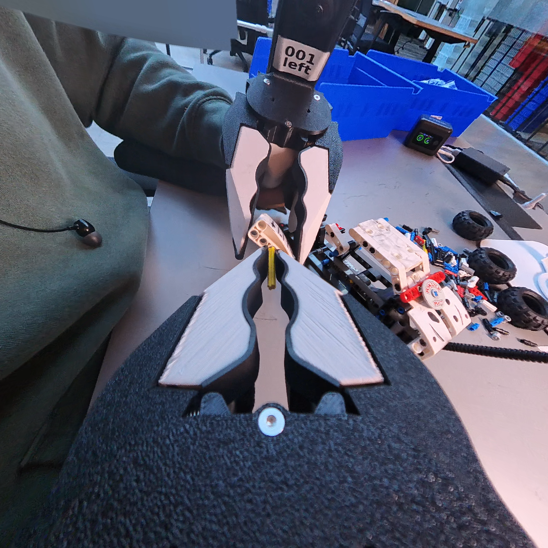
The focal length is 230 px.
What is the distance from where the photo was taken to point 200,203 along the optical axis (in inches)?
11.76

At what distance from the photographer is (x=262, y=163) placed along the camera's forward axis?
0.175 meters

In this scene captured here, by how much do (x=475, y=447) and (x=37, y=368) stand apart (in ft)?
1.085

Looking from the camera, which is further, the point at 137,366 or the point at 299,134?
the point at 299,134

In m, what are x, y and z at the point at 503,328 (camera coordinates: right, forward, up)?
(0.278, 0.280, -0.066)

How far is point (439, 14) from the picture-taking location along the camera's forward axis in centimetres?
441.6

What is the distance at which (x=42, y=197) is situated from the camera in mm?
160

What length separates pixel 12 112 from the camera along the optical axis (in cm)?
15.2

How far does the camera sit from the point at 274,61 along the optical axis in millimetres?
183

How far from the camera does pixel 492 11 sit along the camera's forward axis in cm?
362.2

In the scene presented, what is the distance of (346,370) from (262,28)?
2.654 meters

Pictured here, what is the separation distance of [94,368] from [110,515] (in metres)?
0.175

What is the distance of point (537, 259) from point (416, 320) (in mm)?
391

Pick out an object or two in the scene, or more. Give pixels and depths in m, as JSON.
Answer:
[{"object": "half-built truck", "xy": [394, 267], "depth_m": 0.176}, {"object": "yellow axle", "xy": [271, 271], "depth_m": 0.135}]

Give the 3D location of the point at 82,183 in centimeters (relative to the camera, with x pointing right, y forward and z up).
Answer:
(-17.1, 20.5, 8.1)

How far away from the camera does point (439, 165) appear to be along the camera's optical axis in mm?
522

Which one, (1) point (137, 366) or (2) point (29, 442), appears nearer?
(1) point (137, 366)

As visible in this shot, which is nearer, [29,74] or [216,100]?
[29,74]
